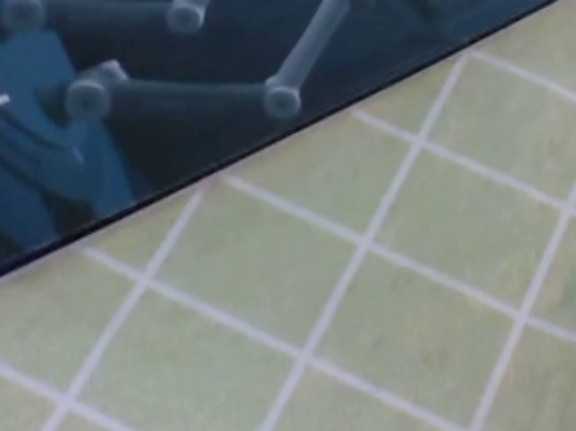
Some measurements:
pixel <69, 351> z-depth ... 29.6 cm
pixel <445, 119> depth (from camera) ... 34.9 cm
pixel <69, 351> → pixel <235, 283> length ... 4.7 cm
range to pixel <412, 107> ... 34.9 cm
pixel <519, 220> z-depth ... 33.3 cm
